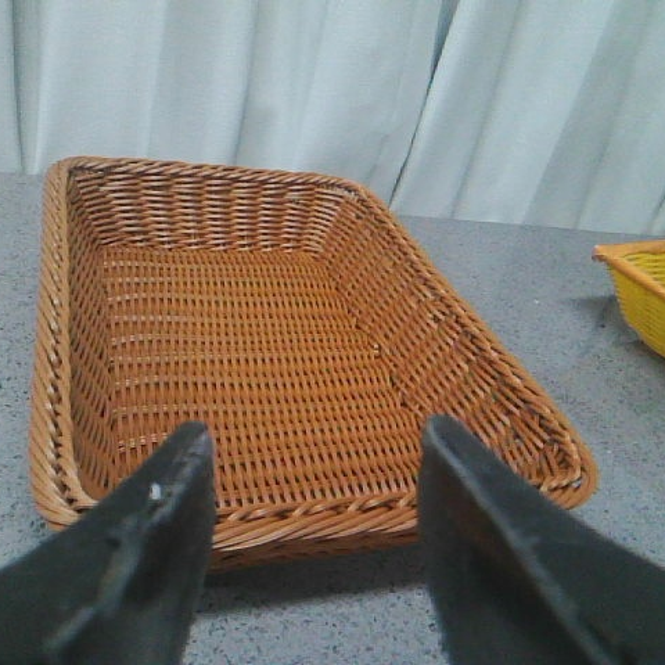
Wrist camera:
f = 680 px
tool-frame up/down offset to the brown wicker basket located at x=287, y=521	87mm down.
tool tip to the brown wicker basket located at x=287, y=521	137mm.
